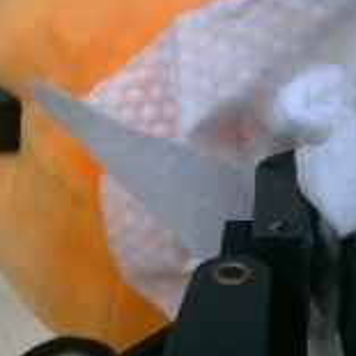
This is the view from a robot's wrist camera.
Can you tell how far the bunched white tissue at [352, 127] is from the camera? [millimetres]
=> 82 millimeters
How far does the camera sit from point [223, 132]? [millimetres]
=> 98 millimeters
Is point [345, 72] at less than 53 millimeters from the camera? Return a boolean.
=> false
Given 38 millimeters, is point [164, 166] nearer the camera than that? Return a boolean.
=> false
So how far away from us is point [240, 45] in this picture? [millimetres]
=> 91 millimeters
